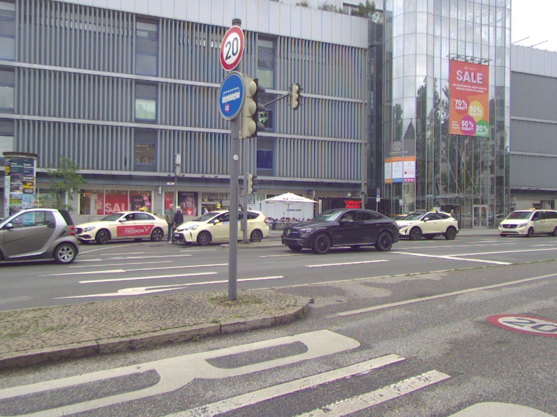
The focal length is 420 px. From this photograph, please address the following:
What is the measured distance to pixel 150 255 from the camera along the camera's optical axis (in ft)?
41.7

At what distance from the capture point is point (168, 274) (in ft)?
29.6

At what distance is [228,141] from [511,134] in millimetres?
55311

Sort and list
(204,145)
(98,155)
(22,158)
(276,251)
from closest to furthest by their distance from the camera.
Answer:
(276,251)
(22,158)
(98,155)
(204,145)

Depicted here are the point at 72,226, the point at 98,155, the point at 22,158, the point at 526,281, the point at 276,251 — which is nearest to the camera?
the point at 526,281

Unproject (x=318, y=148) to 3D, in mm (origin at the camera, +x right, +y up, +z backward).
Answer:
(3897, 5747, -42766)

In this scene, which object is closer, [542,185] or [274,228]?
[274,228]

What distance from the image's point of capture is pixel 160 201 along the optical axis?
37.3m

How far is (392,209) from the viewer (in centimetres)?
4129

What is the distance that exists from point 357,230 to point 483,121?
33.5m

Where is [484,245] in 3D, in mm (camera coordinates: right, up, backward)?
(8357, -1440, -18316)

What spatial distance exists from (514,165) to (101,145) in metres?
46.7

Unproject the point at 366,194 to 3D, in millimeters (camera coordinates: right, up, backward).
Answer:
(7863, 1207, -39360)

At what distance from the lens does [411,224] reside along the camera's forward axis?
973 inches

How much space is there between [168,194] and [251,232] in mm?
21025

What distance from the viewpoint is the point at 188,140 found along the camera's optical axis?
122ft

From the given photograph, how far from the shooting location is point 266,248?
50.8 ft

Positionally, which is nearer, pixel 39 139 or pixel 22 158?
pixel 22 158

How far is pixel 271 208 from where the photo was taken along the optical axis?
42.2 metres

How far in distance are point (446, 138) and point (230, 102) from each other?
130 feet

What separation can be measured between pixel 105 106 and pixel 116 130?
208cm

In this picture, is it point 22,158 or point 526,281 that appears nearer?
point 526,281

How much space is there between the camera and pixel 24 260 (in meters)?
11.1
